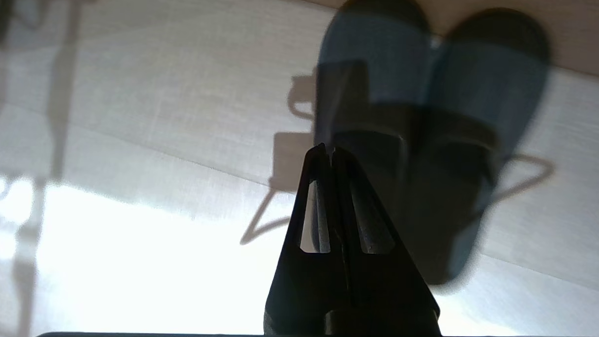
Where in the image can you see the slippers? (480, 86)
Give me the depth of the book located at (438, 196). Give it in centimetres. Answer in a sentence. I can't spot any book.
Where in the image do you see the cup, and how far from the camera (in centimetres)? No cup in view, so I can't say.
I'd like the distance from the camera to the spot at (406, 113). Give it in centimetres. Tell me briefly. 28.3 cm or so.
